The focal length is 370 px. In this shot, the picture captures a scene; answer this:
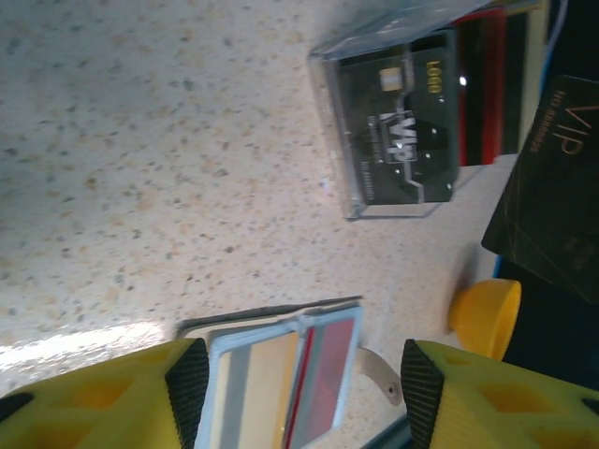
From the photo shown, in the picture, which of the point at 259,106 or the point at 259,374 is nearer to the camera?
the point at 259,106

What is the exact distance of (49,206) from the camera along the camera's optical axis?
0.377ft

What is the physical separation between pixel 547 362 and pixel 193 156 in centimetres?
68.4

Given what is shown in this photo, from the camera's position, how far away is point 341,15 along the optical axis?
0.197 metres

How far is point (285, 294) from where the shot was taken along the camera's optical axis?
211 mm

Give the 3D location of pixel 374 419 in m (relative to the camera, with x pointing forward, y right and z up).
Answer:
(0.348, 0.072, -0.188)

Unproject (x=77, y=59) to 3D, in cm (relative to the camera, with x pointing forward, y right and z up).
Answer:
(11.3, -6.9, 5.1)

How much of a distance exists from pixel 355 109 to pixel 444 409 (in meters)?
0.160

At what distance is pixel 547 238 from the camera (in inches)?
6.15

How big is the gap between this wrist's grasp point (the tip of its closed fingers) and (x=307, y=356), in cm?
13.8

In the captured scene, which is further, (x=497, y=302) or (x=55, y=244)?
(x=497, y=302)

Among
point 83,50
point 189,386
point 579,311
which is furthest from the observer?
point 579,311

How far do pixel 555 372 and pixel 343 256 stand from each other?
21.99 inches

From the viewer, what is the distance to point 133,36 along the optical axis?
0.123 meters

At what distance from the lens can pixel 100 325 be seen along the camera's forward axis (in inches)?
5.31

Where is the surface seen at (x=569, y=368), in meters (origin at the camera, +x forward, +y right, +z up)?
(0.575, 0.431, -0.230)

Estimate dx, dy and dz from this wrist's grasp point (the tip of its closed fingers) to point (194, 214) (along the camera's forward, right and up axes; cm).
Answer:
(6.2, -4.6, 3.8)

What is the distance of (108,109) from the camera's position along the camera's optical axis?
12.2 centimetres

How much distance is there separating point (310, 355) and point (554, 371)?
0.569m

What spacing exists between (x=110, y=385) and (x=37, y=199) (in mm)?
73

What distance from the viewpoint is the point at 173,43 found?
133mm

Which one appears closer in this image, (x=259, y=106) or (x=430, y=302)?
(x=259, y=106)

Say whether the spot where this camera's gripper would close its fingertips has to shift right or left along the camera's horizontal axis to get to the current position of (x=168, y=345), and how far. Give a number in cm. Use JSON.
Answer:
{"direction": "left", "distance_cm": 3.1}

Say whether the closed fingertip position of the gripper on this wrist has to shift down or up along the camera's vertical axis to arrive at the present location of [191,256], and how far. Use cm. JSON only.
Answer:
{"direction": "up", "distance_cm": 2.0}

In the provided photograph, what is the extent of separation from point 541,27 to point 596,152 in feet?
0.358

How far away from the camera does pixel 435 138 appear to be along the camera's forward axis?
0.193m

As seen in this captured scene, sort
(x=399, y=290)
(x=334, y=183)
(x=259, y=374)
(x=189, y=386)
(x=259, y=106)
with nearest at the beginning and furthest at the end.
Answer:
(x=189, y=386)
(x=259, y=106)
(x=259, y=374)
(x=334, y=183)
(x=399, y=290)
